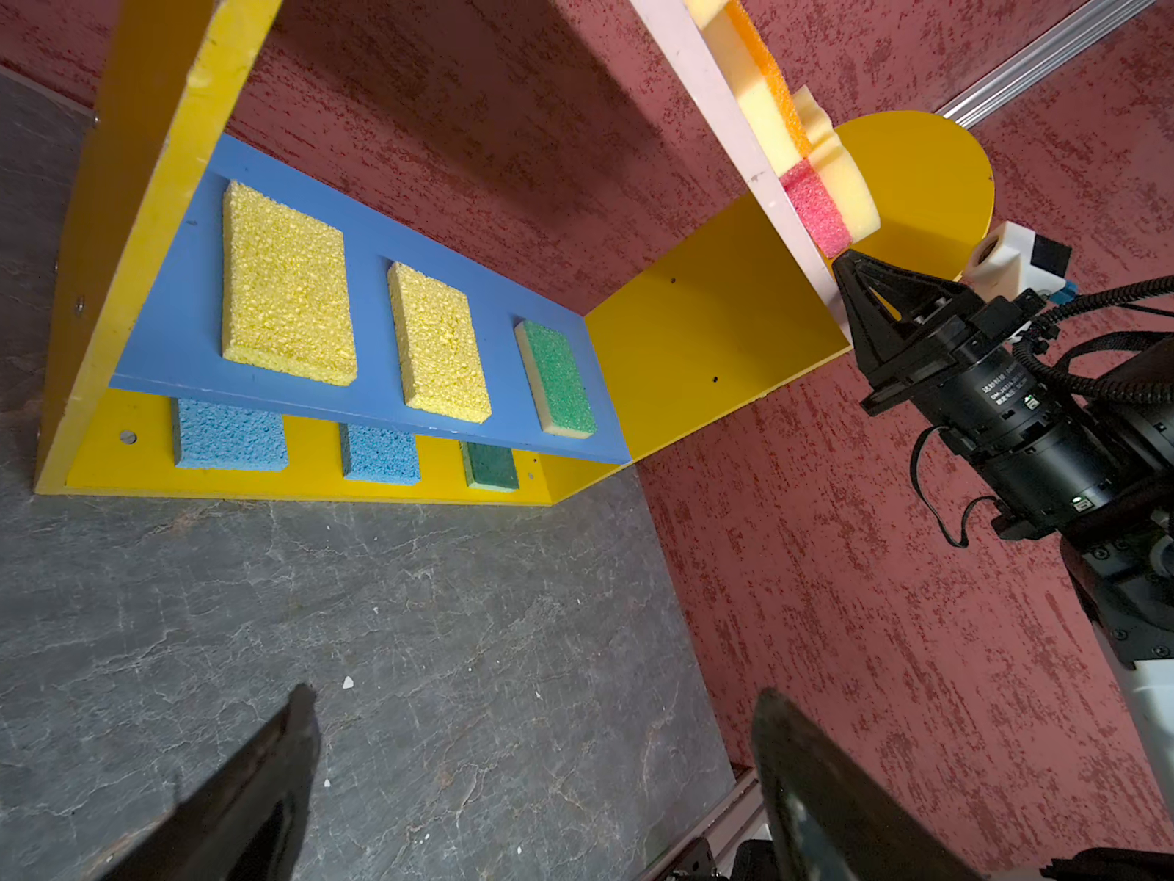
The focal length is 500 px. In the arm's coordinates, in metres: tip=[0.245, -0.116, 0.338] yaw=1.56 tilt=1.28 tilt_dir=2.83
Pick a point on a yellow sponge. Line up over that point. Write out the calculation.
Yellow sponge: pixel (288, 332)
Going straight down, the gripper lands at: (108, 825)
Error right in the image ~ -0.040 m, after correcting for the viewing angle (in raw pixels, the point is right of the landing spot)
Error up in the image ~ 0.218 m
Image right, in the arm's axes = (cos(yaw), sin(yaw)) = (cos(1.56), sin(1.56)) = (0.011, 1.000)
Image up, in the arm's axes = (-sin(yaw), cos(yaw)) = (-1.000, 0.011)
Move = error right * image right + error up * image up = -0.040 * (0.011, 1.000) + 0.218 * (-1.000, 0.011) = (-0.218, -0.038) m
Target = tip + move = (0.245, -0.116) + (-0.218, -0.038) = (0.027, -0.154) m
Length of the move = sqrt((-0.218)**2 + (-0.038)**2) = 0.221 m
Lined up to begin with (within 0.02 m)? 0.221 >= 0.02, so no
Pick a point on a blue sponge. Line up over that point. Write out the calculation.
Blue sponge: pixel (230, 438)
Going straight down, the gripper lands at: (108, 825)
Error right in the image ~ -0.028 m, after correcting for the viewing angle (in raw pixels, the point is right of the landing spot)
Error up in the image ~ 0.224 m
Image right, in the arm's axes = (cos(yaw), sin(yaw)) = (cos(1.56), sin(1.56)) = (0.011, 1.000)
Image up, in the arm's axes = (-sin(yaw), cos(yaw)) = (-1.000, 0.011)
Move = error right * image right + error up * image up = -0.028 * (0.011, 1.000) + 0.224 * (-1.000, 0.011) = (-0.224, -0.026) m
Target = tip + move = (0.245, -0.116) + (-0.224, -0.026) = (0.021, -0.142) m
Length of the move = sqrt((-0.224)**2 + (-0.026)**2) = 0.226 m
Lined up to begin with (within 0.02 m)? 0.226 >= 0.02, so no
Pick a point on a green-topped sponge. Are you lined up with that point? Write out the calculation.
Green-topped sponge: pixel (558, 387)
Going straight down, the gripper lands at: (108, 825)
Error right in the image ~ 0.198 m
Error up in the image ~ 0.336 m
Image right, in the arm's axes = (cos(yaw), sin(yaw)) = (cos(1.56), sin(1.56)) = (0.011, 1.000)
Image up, in the arm's axes = (-sin(yaw), cos(yaw)) = (-1.000, 0.011)
Move = error right * image right + error up * image up = 0.198 * (0.011, 1.000) + 0.336 * (-1.000, 0.011) = (-0.334, 0.202) m
Target = tip + move = (0.245, -0.116) + (-0.334, 0.202) = (-0.089, 0.086) m
Length of the move = sqrt((-0.334)**2 + 0.202**2) = 0.390 m
Lined up (within 0.02 m)? 0.390 >= 0.02, so no
